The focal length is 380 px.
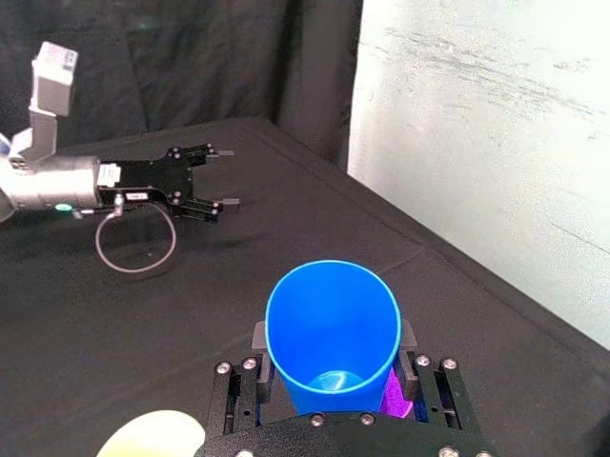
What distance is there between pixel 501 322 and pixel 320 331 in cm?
29.6

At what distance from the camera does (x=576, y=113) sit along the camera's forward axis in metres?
0.572

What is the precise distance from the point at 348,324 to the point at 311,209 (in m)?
0.394

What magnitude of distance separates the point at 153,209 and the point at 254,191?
15.8cm

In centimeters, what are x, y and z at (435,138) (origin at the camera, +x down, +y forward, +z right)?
(-21.3, 82.7, 27.9)

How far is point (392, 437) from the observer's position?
117 mm

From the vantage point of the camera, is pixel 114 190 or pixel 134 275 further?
pixel 134 275

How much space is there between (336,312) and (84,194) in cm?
32.4

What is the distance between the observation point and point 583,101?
1.835 ft

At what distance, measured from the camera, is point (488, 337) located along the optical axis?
0.391m

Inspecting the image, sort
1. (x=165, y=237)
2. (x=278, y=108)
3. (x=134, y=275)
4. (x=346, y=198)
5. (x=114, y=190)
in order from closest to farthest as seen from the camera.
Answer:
1. (x=114, y=190)
2. (x=134, y=275)
3. (x=165, y=237)
4. (x=346, y=198)
5. (x=278, y=108)

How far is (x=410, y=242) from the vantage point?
0.519m

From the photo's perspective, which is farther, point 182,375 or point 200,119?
point 200,119

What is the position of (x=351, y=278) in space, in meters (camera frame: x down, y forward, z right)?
(0.021, 0.181, 0.020)

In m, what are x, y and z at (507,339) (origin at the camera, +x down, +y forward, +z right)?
(0.110, 0.390, 0.208)

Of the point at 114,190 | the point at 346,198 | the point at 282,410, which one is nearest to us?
the point at 282,410

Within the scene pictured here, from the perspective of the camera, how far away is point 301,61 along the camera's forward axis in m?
0.880

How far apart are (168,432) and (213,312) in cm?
18.0

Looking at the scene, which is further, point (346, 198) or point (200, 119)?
point (200, 119)

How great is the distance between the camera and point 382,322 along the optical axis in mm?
179

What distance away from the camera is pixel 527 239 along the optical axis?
700mm

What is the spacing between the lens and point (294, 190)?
0.625 metres

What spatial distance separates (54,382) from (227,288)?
182 mm
